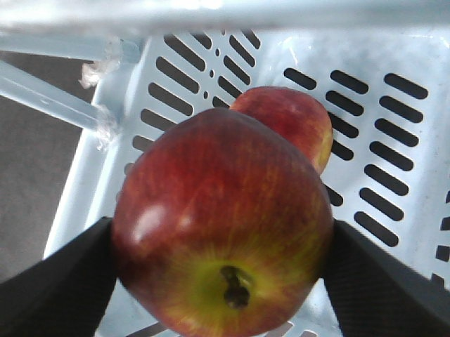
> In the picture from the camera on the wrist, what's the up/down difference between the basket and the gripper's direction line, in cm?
up by 2.9cm
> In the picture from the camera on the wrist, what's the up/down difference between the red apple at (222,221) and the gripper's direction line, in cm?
up by 2.4cm
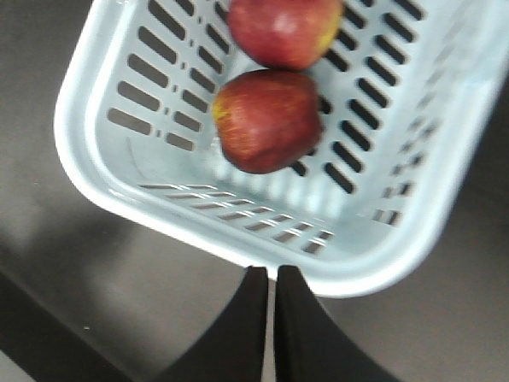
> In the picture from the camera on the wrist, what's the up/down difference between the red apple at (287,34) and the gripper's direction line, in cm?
up by 6.7cm
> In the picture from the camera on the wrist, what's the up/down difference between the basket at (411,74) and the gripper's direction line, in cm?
up by 3.6cm
